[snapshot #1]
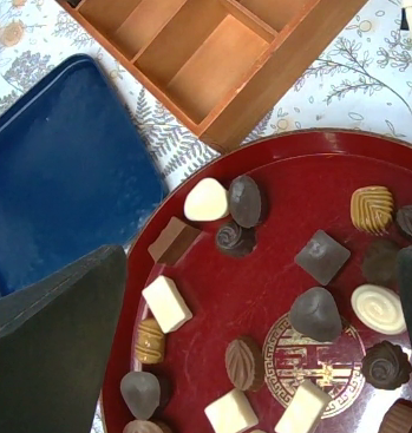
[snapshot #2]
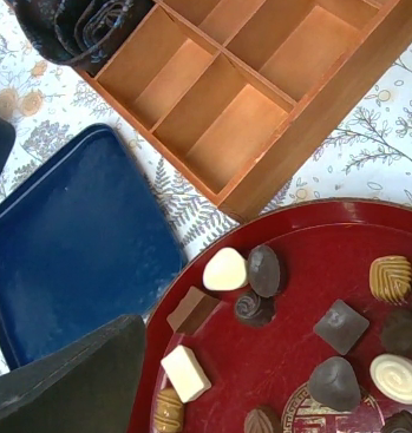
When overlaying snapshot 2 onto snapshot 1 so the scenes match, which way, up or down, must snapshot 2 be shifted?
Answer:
Up.
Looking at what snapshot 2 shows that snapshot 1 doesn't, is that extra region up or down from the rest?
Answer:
Up.
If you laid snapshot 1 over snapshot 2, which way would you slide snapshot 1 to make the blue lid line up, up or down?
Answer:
Down.
